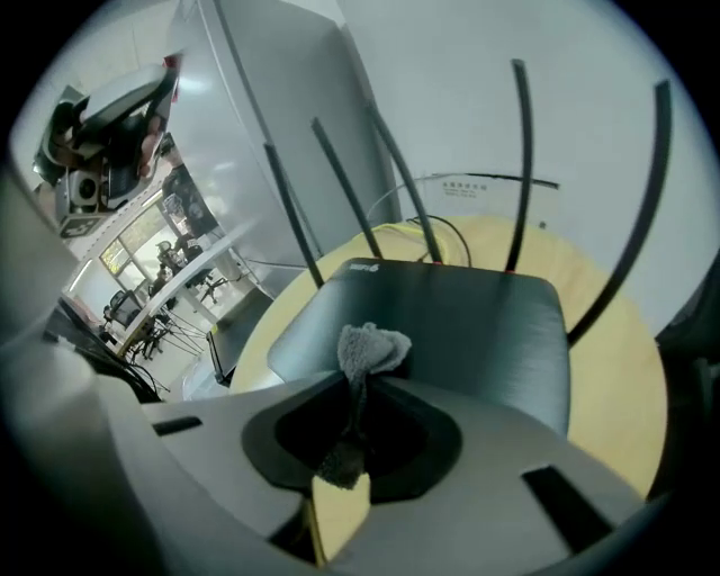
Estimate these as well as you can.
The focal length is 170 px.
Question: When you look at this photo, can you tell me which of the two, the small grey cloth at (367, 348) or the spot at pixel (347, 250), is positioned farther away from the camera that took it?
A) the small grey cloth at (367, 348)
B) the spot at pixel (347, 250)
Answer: B

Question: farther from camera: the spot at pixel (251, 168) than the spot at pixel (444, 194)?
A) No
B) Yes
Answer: A

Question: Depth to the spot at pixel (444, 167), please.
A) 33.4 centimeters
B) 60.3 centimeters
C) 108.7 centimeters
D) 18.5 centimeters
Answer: A

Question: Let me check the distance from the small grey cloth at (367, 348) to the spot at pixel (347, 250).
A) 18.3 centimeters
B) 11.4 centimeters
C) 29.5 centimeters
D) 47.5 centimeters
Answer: C

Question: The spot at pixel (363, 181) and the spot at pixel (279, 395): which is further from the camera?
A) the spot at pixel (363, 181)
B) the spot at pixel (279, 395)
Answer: A

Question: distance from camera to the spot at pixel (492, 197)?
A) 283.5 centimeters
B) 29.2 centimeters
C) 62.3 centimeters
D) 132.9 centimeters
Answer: B

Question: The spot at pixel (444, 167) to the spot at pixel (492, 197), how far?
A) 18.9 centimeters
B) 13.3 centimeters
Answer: B

